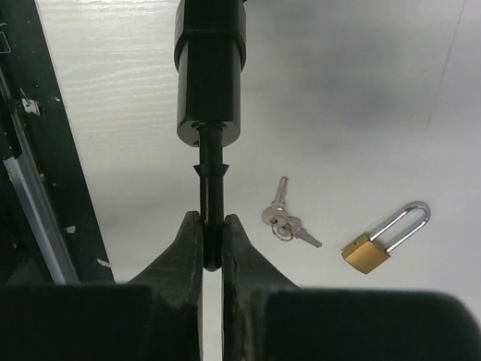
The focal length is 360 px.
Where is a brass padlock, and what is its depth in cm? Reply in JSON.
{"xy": [364, 253], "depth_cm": 28.7}
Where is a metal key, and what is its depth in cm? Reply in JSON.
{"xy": [274, 215], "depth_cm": 27.9}
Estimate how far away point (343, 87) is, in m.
0.23
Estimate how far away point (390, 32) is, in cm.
20.8
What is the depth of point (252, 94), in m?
0.23
